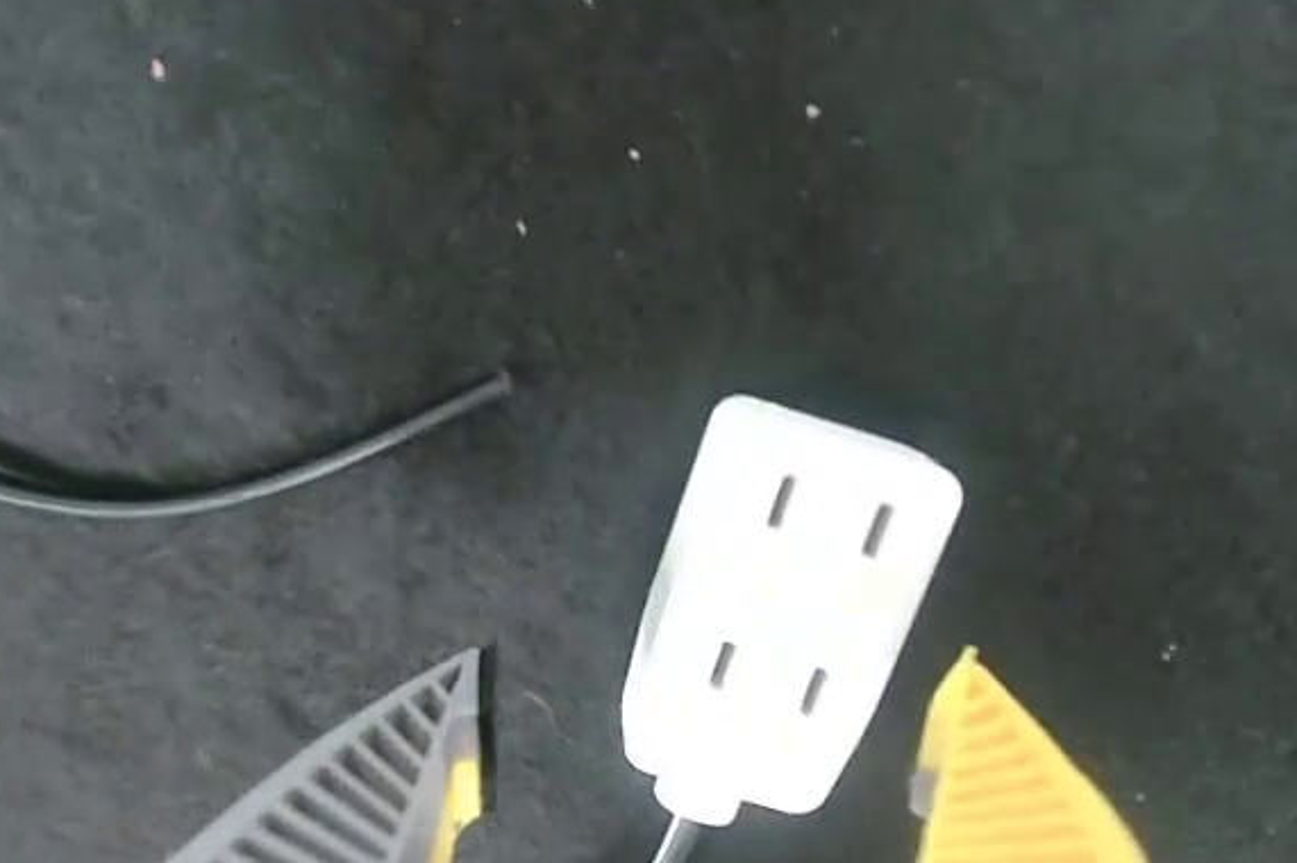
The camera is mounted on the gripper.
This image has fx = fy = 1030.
The true width of the small white plug at [814, 523] is 3 cm.
From the viewpoint of this photo, the small white plug at [814, 523] is 13 cm away.
